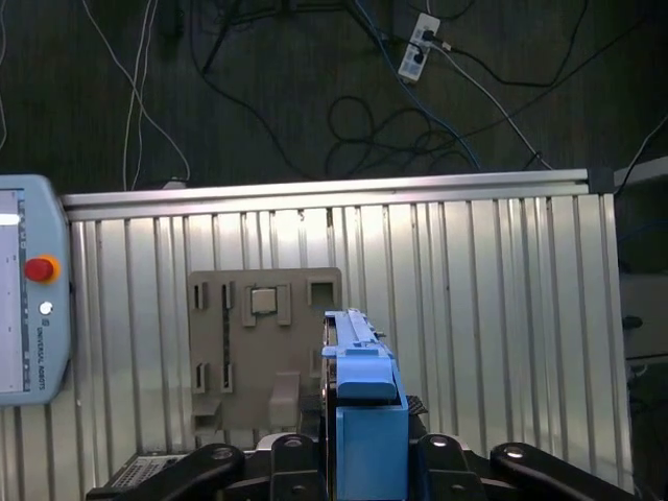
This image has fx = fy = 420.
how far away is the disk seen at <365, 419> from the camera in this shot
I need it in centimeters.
11.8 centimeters.

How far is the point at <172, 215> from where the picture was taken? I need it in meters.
0.574 meters.

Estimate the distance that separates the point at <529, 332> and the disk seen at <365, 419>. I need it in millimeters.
554 millimeters.

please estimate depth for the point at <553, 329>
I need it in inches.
23.4 inches.

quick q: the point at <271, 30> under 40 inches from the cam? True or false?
False.

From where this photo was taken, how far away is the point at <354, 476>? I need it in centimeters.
11.6 centimeters.

